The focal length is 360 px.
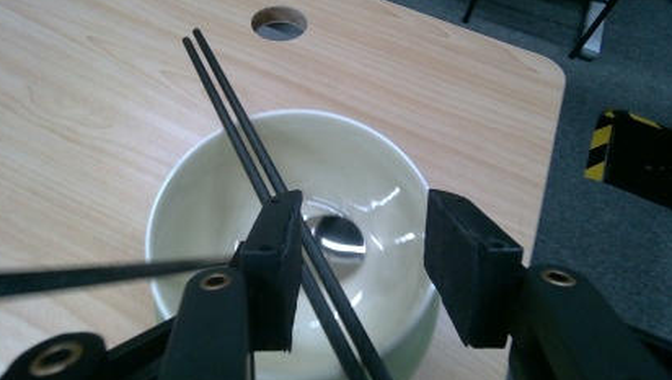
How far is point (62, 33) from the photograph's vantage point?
29.0 centimetres

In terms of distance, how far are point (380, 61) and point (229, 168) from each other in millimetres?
188

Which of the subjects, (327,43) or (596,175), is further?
(596,175)

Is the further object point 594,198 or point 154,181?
point 594,198

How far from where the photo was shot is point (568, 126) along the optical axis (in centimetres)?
119.5

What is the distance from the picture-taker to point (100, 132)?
9.62 inches

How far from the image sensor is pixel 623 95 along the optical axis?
4.248 ft

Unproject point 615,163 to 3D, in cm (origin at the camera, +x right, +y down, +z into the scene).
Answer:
(88.7, -8.3, 112.0)

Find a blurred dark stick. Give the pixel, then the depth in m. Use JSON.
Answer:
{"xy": [103, 279], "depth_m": 0.115}

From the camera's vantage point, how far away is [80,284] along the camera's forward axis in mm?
111

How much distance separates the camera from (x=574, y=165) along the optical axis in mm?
1112

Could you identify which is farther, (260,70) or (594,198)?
(594,198)

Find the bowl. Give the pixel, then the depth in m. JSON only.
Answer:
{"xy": [191, 193], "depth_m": 0.159}

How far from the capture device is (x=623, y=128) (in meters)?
1.204

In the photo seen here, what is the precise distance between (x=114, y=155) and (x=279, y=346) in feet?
0.720

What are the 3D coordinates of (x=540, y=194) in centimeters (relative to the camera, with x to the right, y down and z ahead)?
(14.4, 0.3, 24.9)

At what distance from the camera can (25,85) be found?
10.20 inches

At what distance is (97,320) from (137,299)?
0.021 metres
